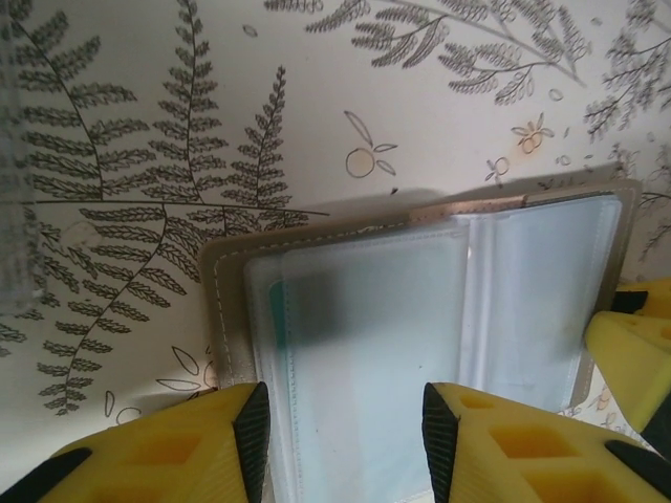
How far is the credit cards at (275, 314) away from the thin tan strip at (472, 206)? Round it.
7 cm
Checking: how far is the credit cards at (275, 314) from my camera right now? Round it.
10 cm
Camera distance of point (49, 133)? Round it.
8 cm
